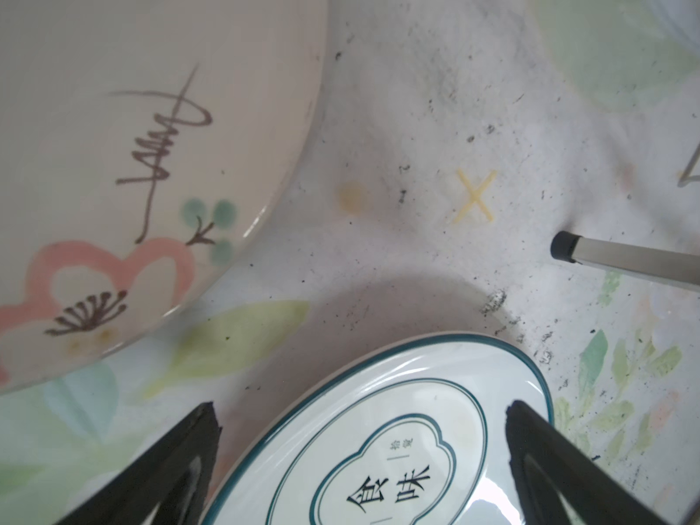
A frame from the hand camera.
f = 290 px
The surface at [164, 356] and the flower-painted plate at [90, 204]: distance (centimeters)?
My estimate is 5.3cm.
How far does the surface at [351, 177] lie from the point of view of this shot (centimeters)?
It's about 11.7cm away.
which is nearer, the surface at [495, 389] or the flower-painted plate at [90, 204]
The flower-painted plate at [90, 204], I think.
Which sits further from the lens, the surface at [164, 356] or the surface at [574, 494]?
I'd go with the surface at [164, 356].
